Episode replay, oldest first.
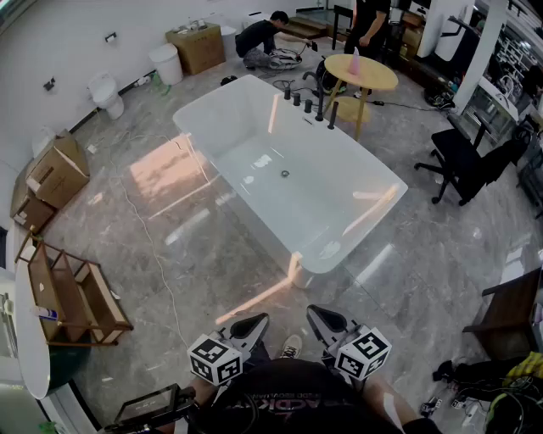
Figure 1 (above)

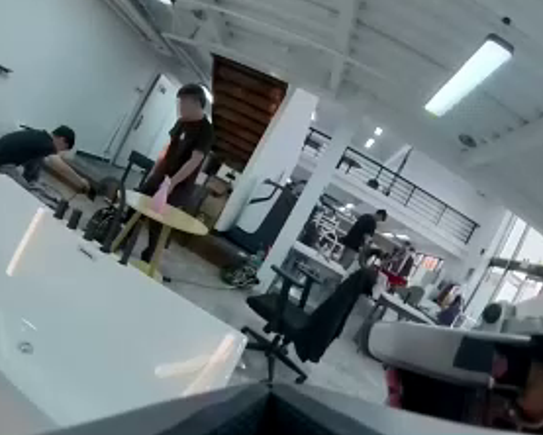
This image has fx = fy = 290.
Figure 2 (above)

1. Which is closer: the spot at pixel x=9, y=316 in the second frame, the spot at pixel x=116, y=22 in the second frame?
The spot at pixel x=9, y=316 in the second frame sits closer.
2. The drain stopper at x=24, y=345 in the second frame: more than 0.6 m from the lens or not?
Yes.
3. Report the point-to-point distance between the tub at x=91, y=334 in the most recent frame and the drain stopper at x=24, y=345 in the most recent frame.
Around 0.30 m, point to point.
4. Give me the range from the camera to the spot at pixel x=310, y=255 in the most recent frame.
Close to 3.45 m.
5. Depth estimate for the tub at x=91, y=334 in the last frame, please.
Looks like 0.99 m.
